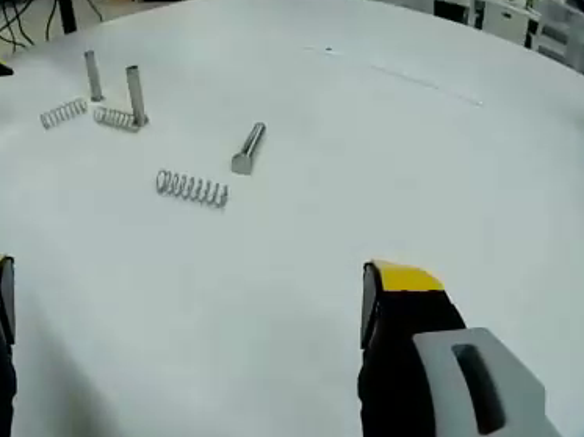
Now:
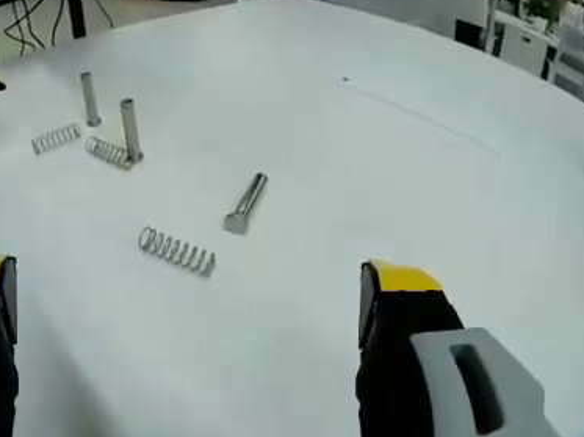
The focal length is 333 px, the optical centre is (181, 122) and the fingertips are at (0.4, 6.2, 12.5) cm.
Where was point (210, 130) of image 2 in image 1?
[209, 95]
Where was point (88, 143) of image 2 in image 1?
[96, 113]
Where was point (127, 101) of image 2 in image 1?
[132, 67]
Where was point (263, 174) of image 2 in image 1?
[262, 123]
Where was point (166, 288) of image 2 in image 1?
[179, 230]
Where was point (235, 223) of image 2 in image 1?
[242, 163]
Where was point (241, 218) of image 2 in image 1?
[247, 157]
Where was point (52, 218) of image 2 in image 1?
[67, 178]
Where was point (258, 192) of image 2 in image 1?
[259, 136]
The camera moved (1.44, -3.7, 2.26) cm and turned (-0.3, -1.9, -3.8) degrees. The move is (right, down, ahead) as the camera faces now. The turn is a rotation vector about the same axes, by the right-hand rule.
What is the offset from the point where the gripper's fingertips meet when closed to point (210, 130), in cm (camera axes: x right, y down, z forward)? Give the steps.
Match in image 1: (209, 95)
Lens distortion: small
With the camera's turn undone = (209, 95) rotated by (0.3, 1.9, 3.8) degrees = (222, 95)
Disparity in y = 95 - 130 = -35 px
Pixels from centre = 95 - 122 = -27 px
Depth = (focal length · move down - pixels from centre · move ahead) / disparity = (333 · (-3.7) - (-27) · 2.26) / (-35) = (-1232.1 - (-61.02)) / (-35) = -1171.08 / (-35) = 33.5 cm
Right of the camera = (x - centre x) · depth / focal length = (210 - 181) · 33.5 / 333 = 2.9 cm
Down from the camera = (y - centre y) · depth / focal length = (130 - 122) · 33.5 / 333 = 0.8 cm
From the fingertips = (right, down, depth) - fingertips = (2.9, 0.8, 33.5) - (0.4, 6.2, 12.5) = (2.5, -5.4, 21.0) cm
Would closing now pinch that exact spot? no
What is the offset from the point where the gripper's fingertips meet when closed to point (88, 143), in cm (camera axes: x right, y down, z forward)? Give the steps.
Match in image 1: (96, 113)
Lens distortion: small
With the camera's turn undone = (96, 113) rotated by (0.3, 1.9, 3.8) degrees = (108, 106)
Disparity in y = 106 - 143 = -37 px
Pixels from centre = 106 - 122 = -16 px
Depth = (focal length · move down - pixels from centre · move ahead) / disparity = (333 · (-3.7) - (-16) · 2.26) / (-37) = (-1232.1 - (-36.16)) / (-37) = -1195.94 / (-37) = 32.3 cm
Right of the camera ≈ -9.3 cm
Down from the camera ≈ 2.1 cm
From the fingertips = (right, down, depth) - fingertips = (-9.3, 2.1, 32.3) - (0.4, 6.2, 12.5) = (-9.7, -4.1, 19.8) cm
Would closing now pinch that exact spot? no
